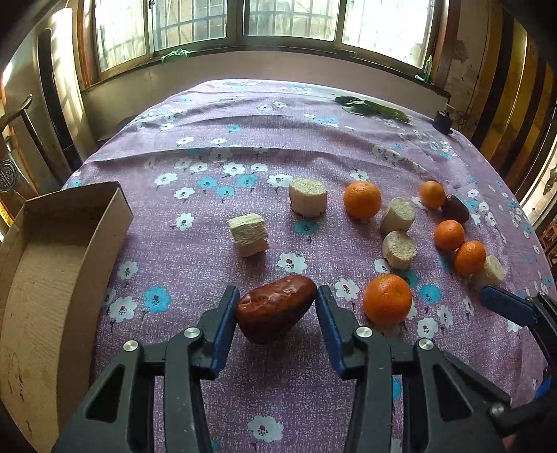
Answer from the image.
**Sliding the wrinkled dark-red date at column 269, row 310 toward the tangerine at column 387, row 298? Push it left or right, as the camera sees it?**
right

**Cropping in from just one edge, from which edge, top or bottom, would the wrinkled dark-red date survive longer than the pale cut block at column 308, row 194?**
top

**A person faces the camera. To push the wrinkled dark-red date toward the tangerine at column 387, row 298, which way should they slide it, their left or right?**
left

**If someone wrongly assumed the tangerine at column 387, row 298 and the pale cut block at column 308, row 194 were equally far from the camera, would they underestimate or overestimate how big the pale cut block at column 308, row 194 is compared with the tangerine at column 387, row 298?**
underestimate

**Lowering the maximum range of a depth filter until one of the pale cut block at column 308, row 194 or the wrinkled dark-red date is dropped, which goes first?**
the pale cut block

